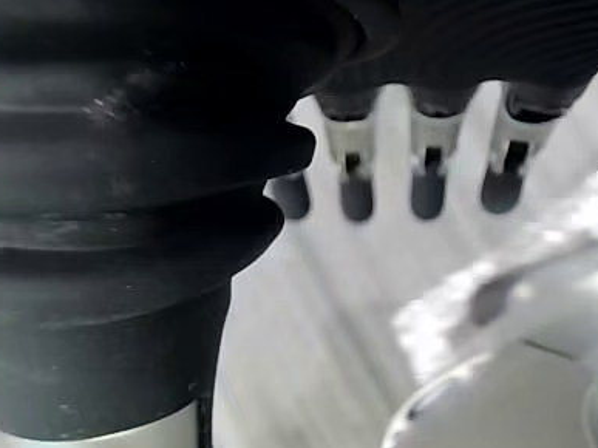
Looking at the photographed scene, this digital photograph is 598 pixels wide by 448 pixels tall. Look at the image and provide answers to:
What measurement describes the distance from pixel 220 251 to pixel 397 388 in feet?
1.873

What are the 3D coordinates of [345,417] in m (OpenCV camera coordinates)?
(0.062, 0.260, 0.604)

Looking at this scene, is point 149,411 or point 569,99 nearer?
point 149,411

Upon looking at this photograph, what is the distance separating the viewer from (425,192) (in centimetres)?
19.2

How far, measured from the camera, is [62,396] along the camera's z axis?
0.072 meters

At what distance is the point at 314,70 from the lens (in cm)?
6.8

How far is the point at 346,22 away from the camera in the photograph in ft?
0.216

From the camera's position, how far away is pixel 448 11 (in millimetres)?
85

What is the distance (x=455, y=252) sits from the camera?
1.873ft

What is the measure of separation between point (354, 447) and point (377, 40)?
62.1 centimetres

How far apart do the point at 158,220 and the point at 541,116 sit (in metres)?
0.108

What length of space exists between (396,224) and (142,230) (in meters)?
0.558

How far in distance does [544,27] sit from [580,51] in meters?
0.013

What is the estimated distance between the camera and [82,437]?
0.245ft

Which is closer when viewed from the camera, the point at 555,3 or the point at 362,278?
the point at 555,3

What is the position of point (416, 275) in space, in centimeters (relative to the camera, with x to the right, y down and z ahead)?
(15.1, 6.7, 58.2)

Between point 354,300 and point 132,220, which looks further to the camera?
point 354,300

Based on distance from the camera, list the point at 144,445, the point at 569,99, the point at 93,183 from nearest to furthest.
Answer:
the point at 93,183
the point at 144,445
the point at 569,99

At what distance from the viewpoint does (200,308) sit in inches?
2.98

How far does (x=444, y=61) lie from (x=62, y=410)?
9.4cm

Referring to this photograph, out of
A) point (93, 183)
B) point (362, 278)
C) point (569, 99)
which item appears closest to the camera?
point (93, 183)

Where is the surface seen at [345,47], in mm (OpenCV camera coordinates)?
(7, -25, 70)

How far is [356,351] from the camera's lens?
0.603 m
